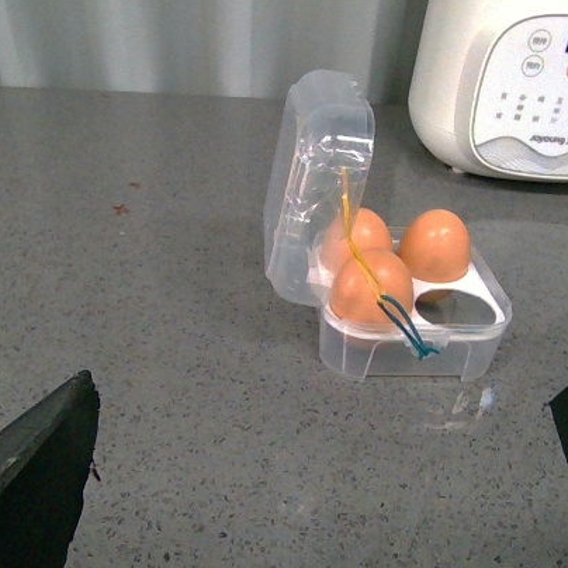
The egg located at <435, 248> is to the right of the end effector, true? -> Yes
Along the gripper's forward direction, how far do the fingertips have left to the egg located at <435, 248> (centimeters)? -> 19.9
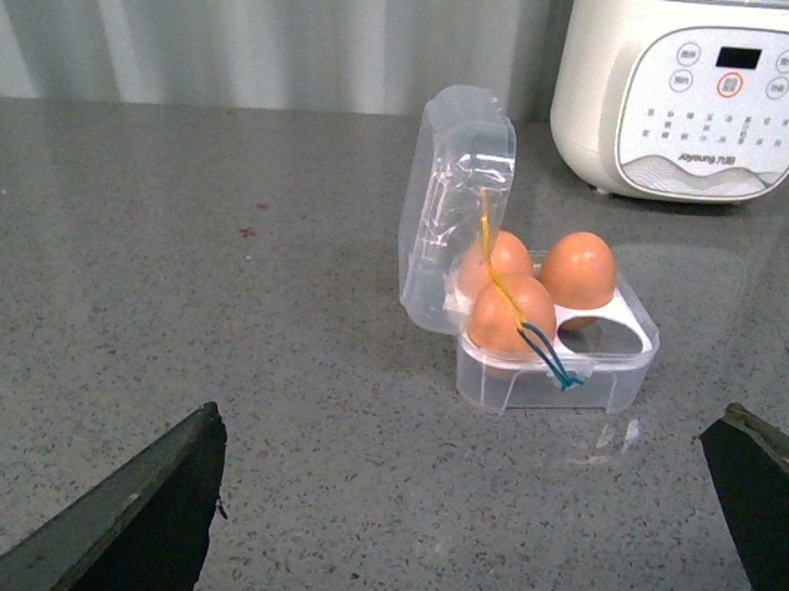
The top egg located at <579, 270> is to the right of the end effector, true? -> Yes
Along the gripper's forward direction, how far do the fingertips have left to the top egg located at <579, 270> (centimeters)? -> 20.0
